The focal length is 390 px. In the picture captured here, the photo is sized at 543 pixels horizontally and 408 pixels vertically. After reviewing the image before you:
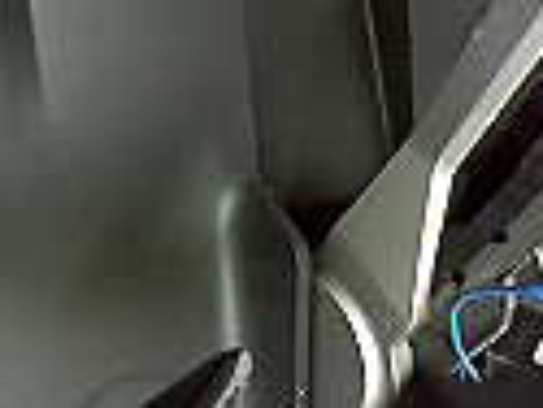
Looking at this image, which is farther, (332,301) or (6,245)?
(332,301)

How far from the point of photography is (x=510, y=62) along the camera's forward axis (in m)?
0.17

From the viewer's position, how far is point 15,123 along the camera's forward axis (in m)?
0.19

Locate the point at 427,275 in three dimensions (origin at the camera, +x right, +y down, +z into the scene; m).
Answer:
(0.087, 0.040, 0.211)

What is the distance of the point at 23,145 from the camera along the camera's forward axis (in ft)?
0.64

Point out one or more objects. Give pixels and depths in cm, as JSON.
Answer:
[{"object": "smooth grey curved shell", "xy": [128, 219], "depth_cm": 22.5}]

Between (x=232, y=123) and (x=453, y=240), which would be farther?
(x=232, y=123)

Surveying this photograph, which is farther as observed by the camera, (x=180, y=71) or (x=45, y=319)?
(x=180, y=71)

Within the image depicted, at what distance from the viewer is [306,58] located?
35.4cm

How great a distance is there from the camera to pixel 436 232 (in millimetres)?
207

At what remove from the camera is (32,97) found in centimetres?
19.5

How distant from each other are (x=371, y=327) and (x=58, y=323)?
0.17 metres

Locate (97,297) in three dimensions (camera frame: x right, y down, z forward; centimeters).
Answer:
(-9.4, 5.1, 21.5)

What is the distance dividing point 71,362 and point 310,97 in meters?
0.27

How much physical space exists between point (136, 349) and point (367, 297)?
138 mm

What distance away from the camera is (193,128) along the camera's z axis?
24.8 centimetres

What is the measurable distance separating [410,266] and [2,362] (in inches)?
8.33

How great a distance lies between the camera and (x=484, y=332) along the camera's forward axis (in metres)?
0.30
